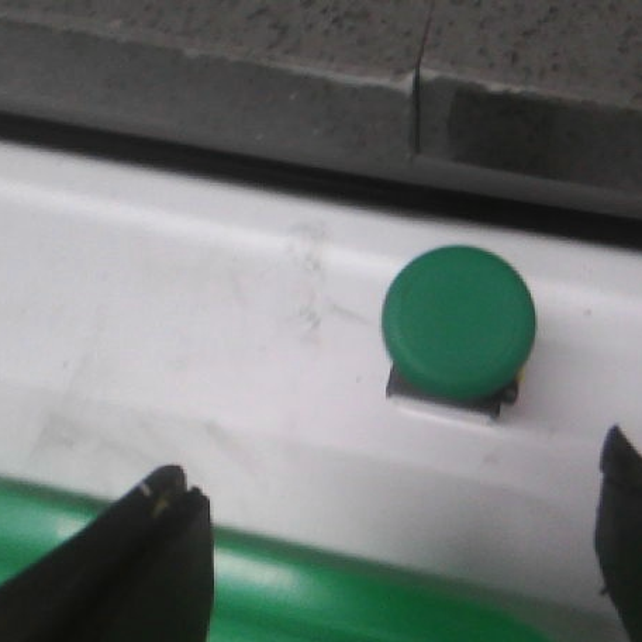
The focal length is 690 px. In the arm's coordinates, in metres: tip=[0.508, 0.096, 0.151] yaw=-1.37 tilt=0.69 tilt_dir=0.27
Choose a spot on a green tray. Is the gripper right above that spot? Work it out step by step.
Green tray: at (300, 611)
Going straight down, the gripper lands at: (423, 535)
Gap right in the picture ≈ -0.034 m
Gap up in the picture ≈ -0.021 m
Picture right, in the arm's axes = (cos(yaw), sin(yaw)) = (cos(-1.37), sin(-1.37)) = (0.199, -0.980)
Picture up, in the arm's axes = (-sin(yaw), cos(yaw)) = (0.980, 0.199)
Move = gap right * picture right + gap up * picture up = -0.034 * (0.199, -0.980) + (-0.021) * (0.980, 0.199) = (-0.027, 0.029) m
Goal = tip + move = (0.508, 0.096) + (-0.027, 0.029) = (0.481, 0.125) m
Length of the move = sqrt((-0.027)^2 + 0.029^2) = 0.040 m
Lined up (within 0.02 m)? 0.040 >= 0.02, so no
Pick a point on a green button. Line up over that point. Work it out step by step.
Green button: at (461, 320)
Going straight down, the gripper lands at: (423, 535)
Gap right in the picture ≈ 0.013 m
Gap up in the picture ≈ 0.047 m
Picture right, in the arm's axes = (cos(yaw), sin(yaw)) = (cos(-1.37), sin(-1.37)) = (0.199, -0.980)
Picture up, in the arm's axes = (-sin(yaw), cos(yaw)) = (0.980, 0.199)
Move = gap right * picture right + gap up * picture up = 0.013 * (0.199, -0.980) + 0.047 * (0.980, 0.199) = (0.049, -0.003) m
Goal = tip + move = (0.508, 0.096) + (0.049, -0.003) = (0.557, 0.093) m
Length of the move = sqrt(0.049^2 + (-0.003)^2) = 0.049 m
Lined up already (within 0.02 m)? 0.049 >= 0.02, so no
